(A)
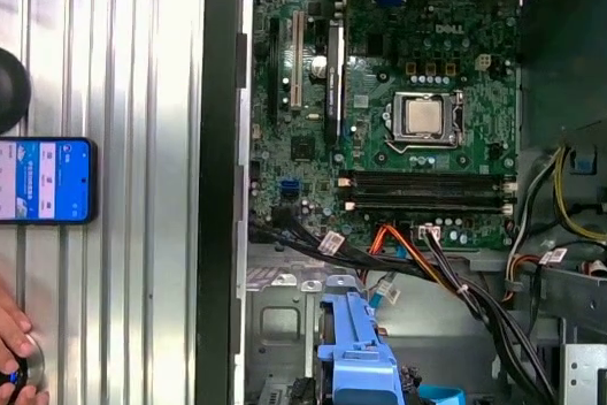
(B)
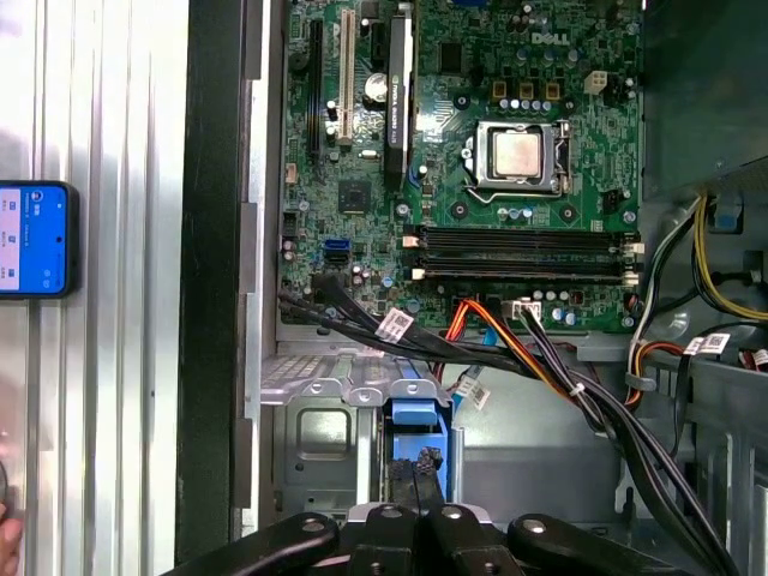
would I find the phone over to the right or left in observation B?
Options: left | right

left

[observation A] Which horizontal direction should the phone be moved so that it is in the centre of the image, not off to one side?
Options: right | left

right

